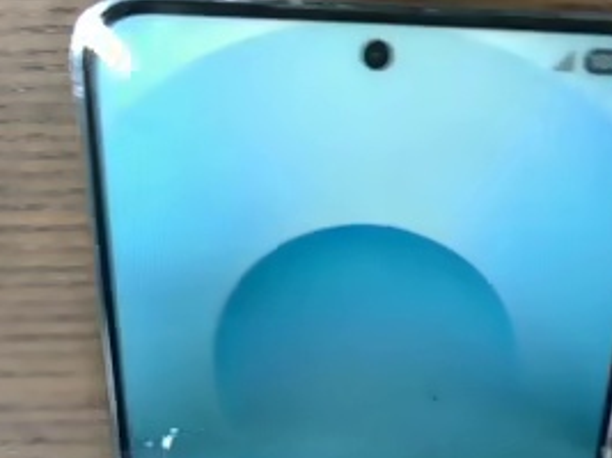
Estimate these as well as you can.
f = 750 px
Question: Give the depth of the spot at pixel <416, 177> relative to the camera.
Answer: Estimated at 0.091 m.

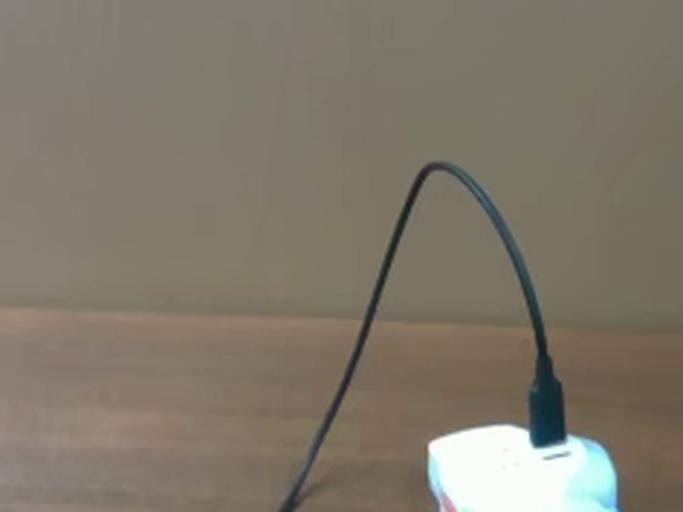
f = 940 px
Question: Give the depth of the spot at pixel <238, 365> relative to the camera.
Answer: Estimated at 0.603 m.

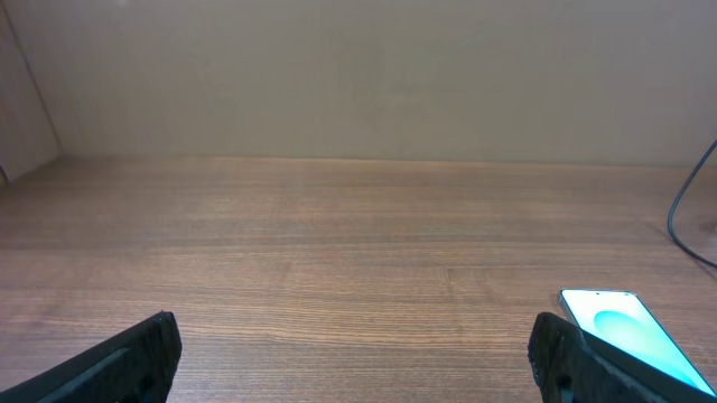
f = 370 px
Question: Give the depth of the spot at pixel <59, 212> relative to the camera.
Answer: Estimated at 0.479 m.

